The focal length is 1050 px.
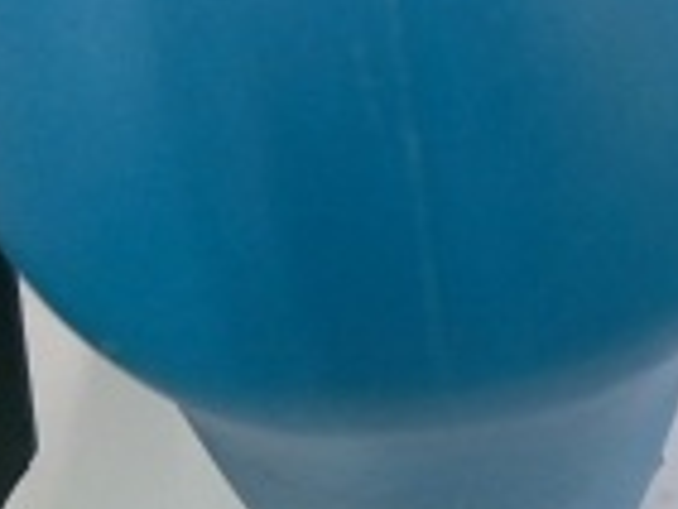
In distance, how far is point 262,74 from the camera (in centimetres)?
4.2

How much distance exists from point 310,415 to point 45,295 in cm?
1.3

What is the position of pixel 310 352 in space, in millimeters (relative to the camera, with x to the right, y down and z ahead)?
(-1, 4, 47)

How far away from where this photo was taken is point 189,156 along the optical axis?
0.044 m

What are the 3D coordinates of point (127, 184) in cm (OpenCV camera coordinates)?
(-0.9, -0.3, 4.5)

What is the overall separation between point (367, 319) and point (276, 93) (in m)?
0.011

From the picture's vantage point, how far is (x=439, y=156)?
0.140 feet

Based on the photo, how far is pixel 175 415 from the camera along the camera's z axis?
0.214 m

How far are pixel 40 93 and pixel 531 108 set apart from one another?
0.021 m

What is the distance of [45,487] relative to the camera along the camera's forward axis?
21.1 cm

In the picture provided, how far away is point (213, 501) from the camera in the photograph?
0.205 meters

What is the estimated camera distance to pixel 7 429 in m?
0.094

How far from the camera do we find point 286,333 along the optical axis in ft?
0.153

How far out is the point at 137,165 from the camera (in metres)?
0.045

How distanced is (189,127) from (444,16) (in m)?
0.011

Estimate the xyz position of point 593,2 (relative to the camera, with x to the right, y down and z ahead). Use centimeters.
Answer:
(1.0, -1.0, 4.1)
